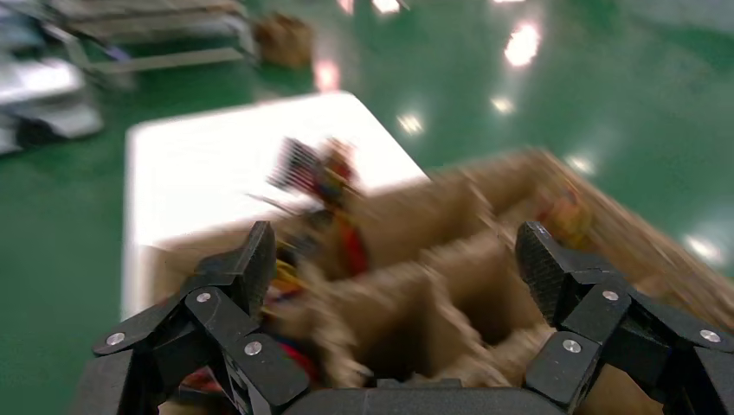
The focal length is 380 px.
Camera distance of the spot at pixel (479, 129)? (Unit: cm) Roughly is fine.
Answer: About 235 cm from the camera.
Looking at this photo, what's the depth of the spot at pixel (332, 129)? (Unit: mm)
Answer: I'd estimate 929 mm.
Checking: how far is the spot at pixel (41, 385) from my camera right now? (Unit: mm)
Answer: I'd say 1167 mm.
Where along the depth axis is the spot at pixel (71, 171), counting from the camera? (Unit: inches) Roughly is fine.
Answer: 73 in.
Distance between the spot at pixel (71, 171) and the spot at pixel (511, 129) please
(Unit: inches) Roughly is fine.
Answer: Approximately 97 in.
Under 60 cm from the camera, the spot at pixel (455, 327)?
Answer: Yes.
